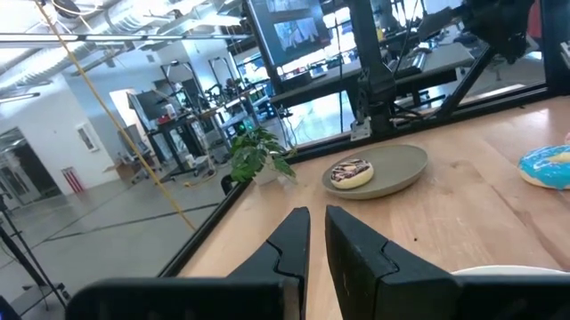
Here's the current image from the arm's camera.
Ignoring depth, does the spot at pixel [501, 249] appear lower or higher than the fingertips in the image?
Lower

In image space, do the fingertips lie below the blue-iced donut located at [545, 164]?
Yes

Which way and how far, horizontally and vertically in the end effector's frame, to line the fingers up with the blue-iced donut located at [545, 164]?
Right by 313mm, down by 68mm

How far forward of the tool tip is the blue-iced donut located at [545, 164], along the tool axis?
241mm

